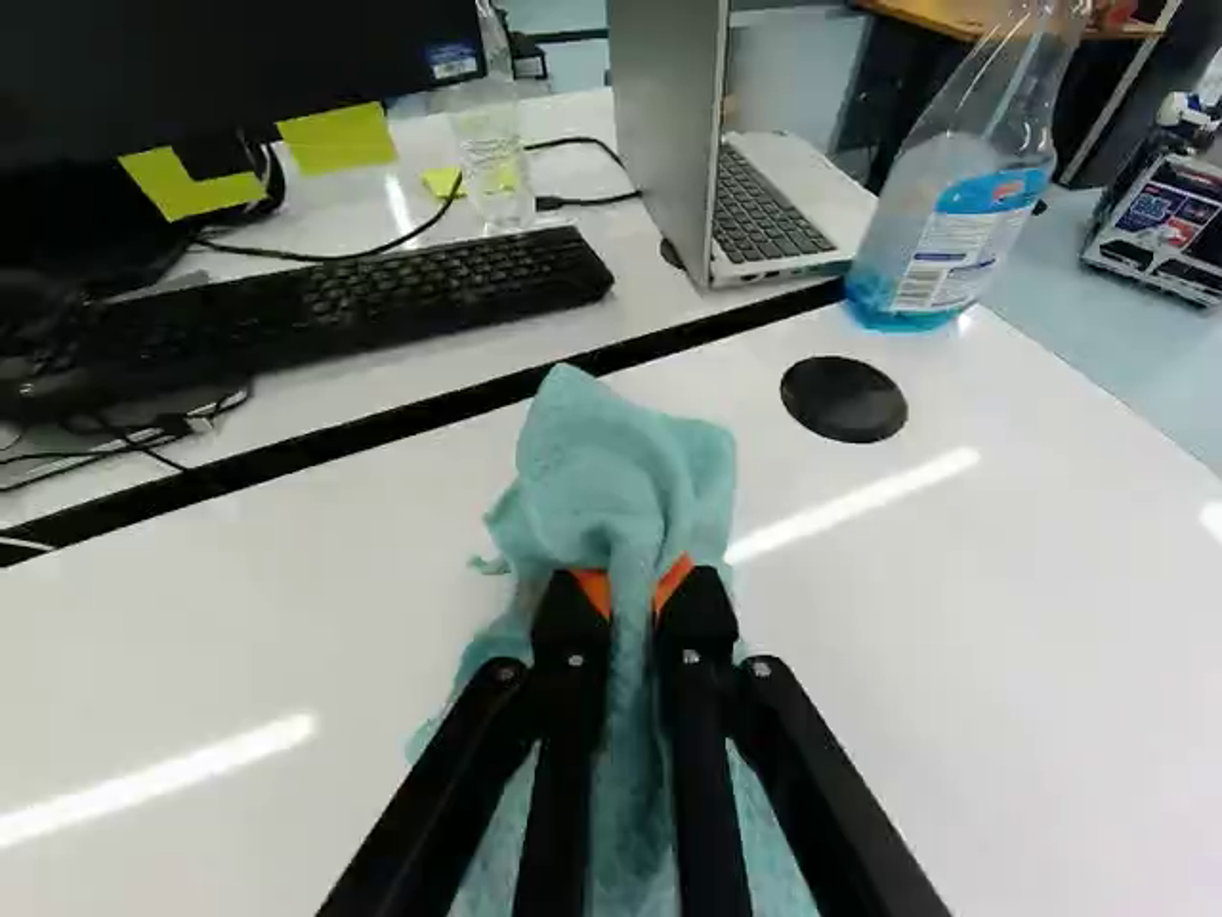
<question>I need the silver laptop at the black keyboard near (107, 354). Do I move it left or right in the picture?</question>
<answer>left</answer>
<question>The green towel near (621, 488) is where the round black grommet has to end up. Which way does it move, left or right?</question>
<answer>left</answer>
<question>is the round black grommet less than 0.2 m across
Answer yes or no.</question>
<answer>yes</answer>
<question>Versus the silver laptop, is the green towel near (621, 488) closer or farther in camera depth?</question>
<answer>closer</answer>
